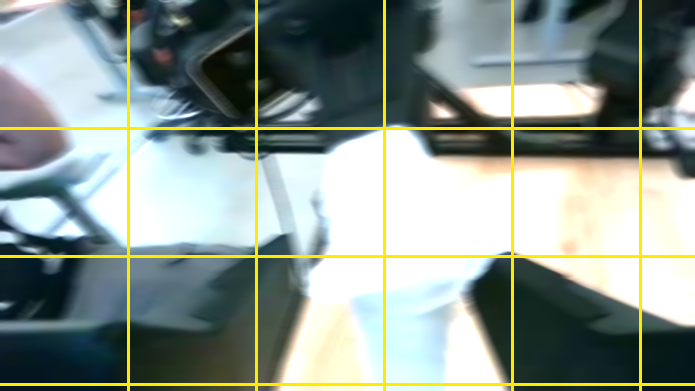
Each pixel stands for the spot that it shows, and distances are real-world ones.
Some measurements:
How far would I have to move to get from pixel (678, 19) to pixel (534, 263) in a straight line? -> Roughly 422 mm.
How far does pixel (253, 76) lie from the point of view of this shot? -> Roughly 174 mm.
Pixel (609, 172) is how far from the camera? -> Roughly 449 mm.
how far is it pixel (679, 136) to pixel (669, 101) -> Roughly 62 mm.
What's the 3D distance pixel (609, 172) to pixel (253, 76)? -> Roughly 474 mm.
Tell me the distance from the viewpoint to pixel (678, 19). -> Roughly 341 mm.
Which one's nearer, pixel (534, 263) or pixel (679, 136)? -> Pixel (534, 263).
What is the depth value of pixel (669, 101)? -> Roughly 394 mm.
